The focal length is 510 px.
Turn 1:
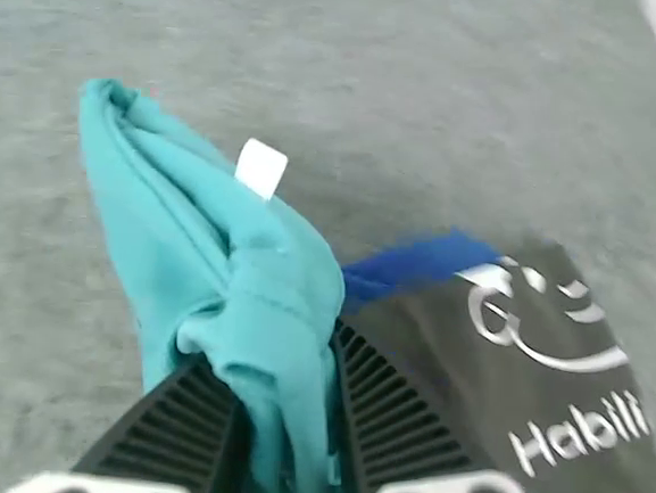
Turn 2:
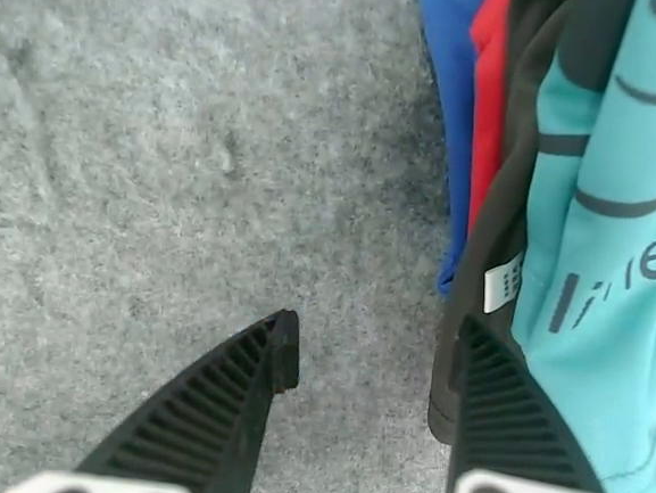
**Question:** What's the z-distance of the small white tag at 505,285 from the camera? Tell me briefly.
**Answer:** Roughly 0.143 m.

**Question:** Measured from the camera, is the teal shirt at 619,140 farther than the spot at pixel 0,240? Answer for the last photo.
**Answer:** No

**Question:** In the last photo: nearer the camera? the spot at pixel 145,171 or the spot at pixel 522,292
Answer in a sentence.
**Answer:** That would be the spot at pixel 522,292.

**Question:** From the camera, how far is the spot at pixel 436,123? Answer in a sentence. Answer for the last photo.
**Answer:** The depth is 0.188 m.

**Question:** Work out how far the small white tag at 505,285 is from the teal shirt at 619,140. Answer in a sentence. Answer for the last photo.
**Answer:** I get 0.054 m.

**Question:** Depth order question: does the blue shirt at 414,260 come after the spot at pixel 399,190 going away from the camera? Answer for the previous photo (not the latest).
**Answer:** No

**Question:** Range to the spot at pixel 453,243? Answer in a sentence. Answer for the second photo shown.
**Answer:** That's 0.186 m.

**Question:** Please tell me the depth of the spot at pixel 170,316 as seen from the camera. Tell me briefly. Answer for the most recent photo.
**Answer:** Depth: 0.198 m.

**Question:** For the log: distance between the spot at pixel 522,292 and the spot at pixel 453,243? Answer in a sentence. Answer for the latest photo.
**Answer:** That's roughly 0.048 m.

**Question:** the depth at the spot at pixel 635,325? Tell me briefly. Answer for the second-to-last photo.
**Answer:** Estimated at 0.337 m.

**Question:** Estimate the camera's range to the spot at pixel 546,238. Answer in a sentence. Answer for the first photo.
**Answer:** The camera is 0.352 m from the spot at pixel 546,238.

